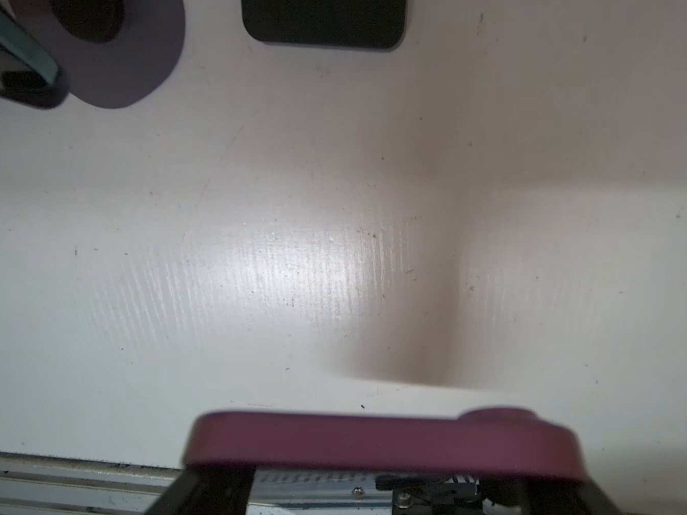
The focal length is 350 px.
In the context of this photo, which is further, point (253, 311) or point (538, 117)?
point (253, 311)

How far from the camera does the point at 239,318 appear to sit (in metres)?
0.220

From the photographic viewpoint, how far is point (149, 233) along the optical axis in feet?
0.690

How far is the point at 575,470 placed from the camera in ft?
0.198

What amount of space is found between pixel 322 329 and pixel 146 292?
110 millimetres

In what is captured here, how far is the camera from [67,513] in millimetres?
325

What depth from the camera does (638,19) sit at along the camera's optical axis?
122 mm

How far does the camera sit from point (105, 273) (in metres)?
0.227

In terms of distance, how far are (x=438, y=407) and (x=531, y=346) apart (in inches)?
2.63

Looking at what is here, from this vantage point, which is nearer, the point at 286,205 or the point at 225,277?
the point at 286,205

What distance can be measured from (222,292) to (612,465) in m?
0.258

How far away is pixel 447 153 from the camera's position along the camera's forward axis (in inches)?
6.22

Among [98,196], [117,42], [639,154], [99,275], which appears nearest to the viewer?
[639,154]

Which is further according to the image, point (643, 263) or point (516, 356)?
point (516, 356)

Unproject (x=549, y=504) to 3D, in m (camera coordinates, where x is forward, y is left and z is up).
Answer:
(0.070, -0.043, -0.048)

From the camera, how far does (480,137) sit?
152 millimetres

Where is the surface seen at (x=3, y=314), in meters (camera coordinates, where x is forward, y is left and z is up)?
(0.257, 0.219, -0.033)

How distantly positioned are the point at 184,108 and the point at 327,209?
0.084 m

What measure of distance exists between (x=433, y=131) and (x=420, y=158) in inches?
0.51

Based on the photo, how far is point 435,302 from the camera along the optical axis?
0.188m

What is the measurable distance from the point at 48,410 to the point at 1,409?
39mm

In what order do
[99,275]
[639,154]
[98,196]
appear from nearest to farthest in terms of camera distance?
[639,154] → [98,196] → [99,275]

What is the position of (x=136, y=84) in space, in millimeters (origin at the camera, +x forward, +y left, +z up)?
(178, 100, 80)
